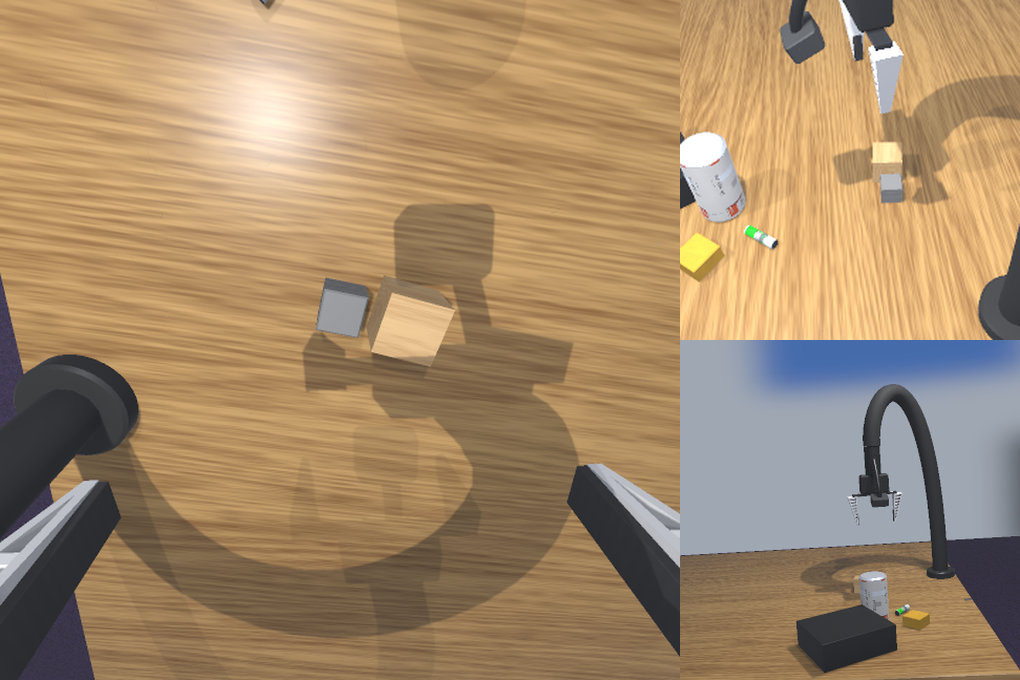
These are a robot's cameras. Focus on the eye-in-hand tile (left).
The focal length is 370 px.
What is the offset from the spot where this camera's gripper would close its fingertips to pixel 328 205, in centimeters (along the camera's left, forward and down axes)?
(0.9, 17.2, -12.6)

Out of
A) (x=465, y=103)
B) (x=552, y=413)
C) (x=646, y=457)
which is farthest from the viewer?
(x=646, y=457)

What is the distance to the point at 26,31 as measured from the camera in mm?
213

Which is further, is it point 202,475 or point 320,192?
point 202,475

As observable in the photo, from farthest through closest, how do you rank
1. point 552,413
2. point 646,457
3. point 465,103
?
point 646,457, point 552,413, point 465,103

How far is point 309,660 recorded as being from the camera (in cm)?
49.1

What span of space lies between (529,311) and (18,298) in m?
0.391

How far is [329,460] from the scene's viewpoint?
349 mm

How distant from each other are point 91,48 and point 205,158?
8.2 cm

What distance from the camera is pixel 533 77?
225 millimetres

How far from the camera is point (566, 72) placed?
0.224 metres

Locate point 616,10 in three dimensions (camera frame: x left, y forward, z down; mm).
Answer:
(-159, 212, -189)

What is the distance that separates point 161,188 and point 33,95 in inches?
3.39

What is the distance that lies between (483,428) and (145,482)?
12.82 inches

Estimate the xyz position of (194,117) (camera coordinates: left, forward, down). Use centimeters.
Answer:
(9.1, 23.1, -14.0)

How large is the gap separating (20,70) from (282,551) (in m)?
0.450

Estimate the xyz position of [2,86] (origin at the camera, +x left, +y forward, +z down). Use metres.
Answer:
(0.204, 0.224, -0.154)

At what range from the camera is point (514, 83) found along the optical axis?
0.226 m

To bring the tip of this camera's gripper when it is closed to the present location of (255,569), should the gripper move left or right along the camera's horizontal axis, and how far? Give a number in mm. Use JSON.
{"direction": "left", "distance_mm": 95}

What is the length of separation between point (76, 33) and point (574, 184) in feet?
1.053

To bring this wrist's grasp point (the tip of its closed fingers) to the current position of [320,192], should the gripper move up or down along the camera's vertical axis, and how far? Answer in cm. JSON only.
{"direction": "up", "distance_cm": 13.4}

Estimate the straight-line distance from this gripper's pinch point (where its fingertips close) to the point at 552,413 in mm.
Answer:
312

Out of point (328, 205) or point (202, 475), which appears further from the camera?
point (202, 475)

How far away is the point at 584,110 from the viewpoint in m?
0.232

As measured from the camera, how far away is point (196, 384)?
31.2 centimetres

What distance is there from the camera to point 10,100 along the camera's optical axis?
227mm

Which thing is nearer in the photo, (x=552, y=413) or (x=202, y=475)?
(x=552, y=413)
